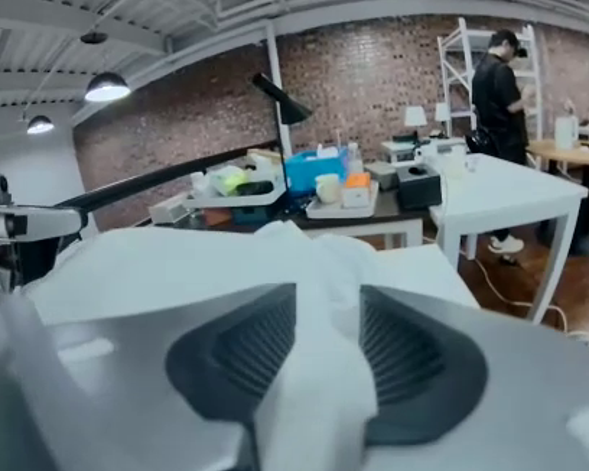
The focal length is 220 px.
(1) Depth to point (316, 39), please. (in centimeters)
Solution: Roughly 198.1 centimeters from the viewpoint.
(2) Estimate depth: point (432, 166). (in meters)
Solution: Its depth is about 0.594 meters.
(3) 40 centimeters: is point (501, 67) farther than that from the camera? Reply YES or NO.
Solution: YES
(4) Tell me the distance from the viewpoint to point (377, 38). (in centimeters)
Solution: Point (377, 38) sits about 178.8 centimeters away.
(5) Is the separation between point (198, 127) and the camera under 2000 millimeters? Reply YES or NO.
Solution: NO
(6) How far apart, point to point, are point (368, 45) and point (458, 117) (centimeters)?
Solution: The distance is about 146.1 centimeters.
